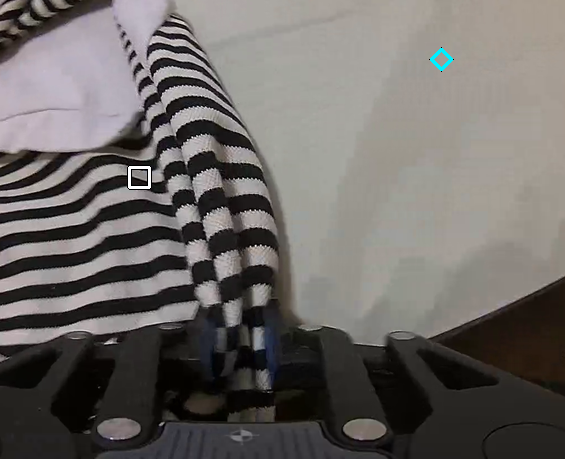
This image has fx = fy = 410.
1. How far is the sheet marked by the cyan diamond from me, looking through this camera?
It's about 22.5 cm away.
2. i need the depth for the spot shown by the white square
Roughly 19.7 cm.
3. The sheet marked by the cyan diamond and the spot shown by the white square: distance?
It comes to 18.8 cm.
